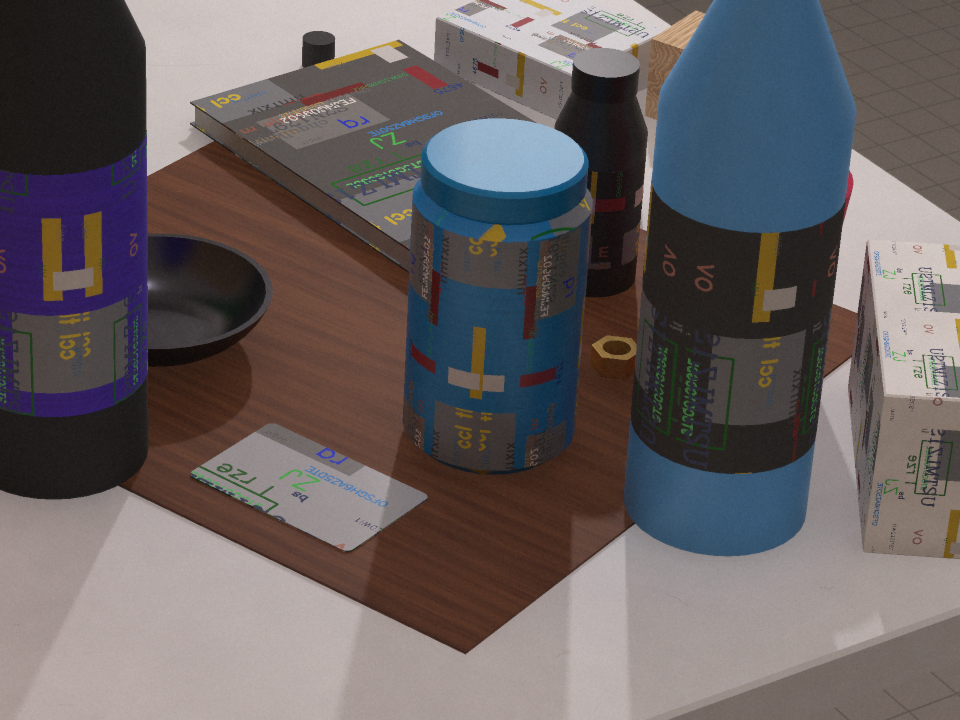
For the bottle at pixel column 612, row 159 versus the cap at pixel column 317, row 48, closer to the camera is the bottle.
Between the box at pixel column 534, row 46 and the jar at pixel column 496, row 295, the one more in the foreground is the jar.
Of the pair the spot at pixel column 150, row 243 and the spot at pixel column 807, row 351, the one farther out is the spot at pixel column 150, row 243.
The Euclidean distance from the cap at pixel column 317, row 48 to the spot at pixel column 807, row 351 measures 0.47 m.
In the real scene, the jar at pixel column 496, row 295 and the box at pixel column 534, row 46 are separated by 0.37 m, point to point.
